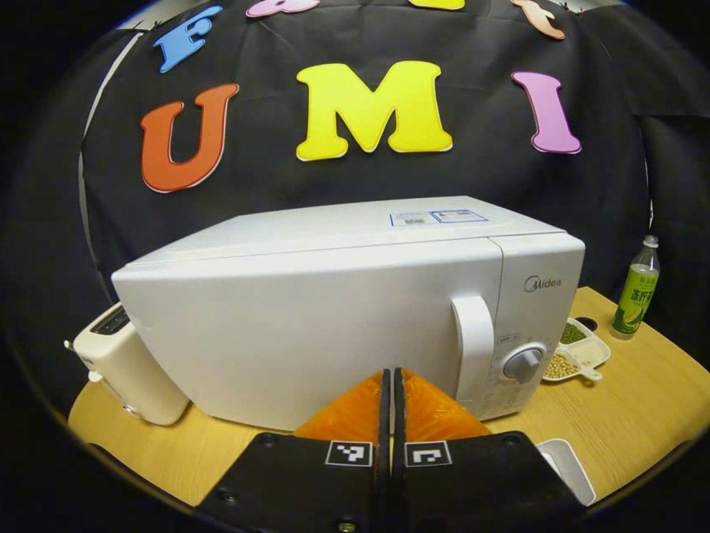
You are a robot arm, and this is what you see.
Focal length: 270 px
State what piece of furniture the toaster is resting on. The toaster is on a wooden table.
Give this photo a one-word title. Microwave
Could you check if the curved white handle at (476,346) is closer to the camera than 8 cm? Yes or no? no
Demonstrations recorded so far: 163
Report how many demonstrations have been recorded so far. 163 demonstrations
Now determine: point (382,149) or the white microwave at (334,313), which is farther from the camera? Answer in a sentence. Checking point (382,149) against the white microwave at (334,313), the farther from the camera turns out to be point (382,149).
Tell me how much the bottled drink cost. Can't tell from the photo.
